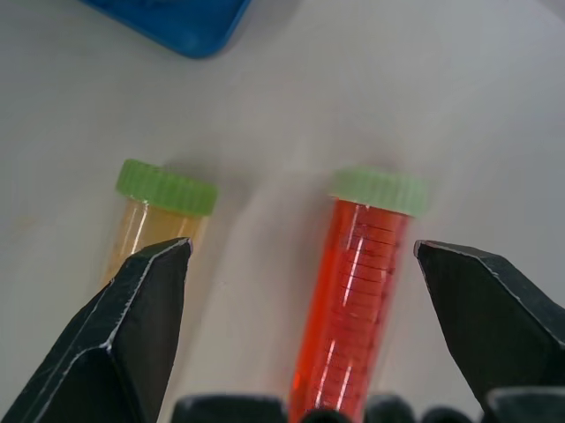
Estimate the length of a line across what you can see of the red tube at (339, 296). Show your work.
Actual size: about 2.8 cm
Edges: (314, 291), (387, 306)
Apparent size = sqrt((387 - 314)^2 + (306 - 291)^2) = 75 px
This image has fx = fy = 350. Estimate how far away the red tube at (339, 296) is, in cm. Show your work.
Depth = focal length * actual size / apparent size = 350 * 2.8 / 75 = 13.1 cm
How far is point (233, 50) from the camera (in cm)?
14.6
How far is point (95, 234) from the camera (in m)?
0.14
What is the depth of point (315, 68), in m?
0.15
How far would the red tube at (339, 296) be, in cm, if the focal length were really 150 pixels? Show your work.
Depth = focal length * actual size / apparent size = 150 * 2.8 / 75 = 5.6 cm
